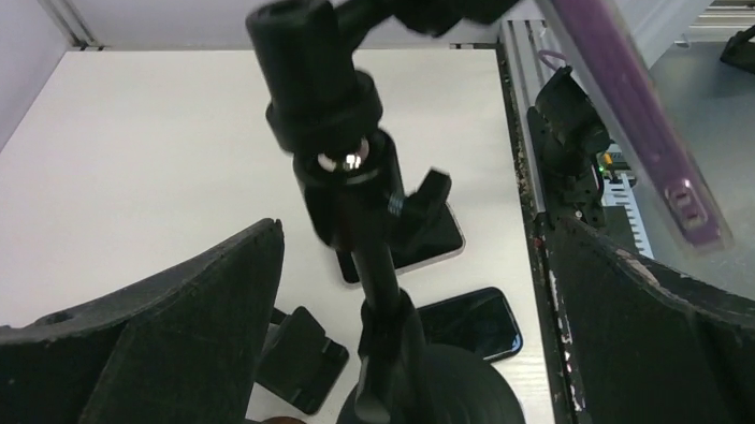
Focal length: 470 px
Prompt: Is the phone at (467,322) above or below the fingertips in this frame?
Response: In the frame, the phone at (467,322) is below the fingertips.

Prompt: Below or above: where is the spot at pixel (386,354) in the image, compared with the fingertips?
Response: The spot at pixel (386,354) appears below the fingertips in the image.

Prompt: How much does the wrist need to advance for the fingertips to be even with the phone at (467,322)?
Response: About 10.5 cm, forward only.

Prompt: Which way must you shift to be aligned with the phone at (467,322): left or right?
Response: For the phone at (467,322), it's right.

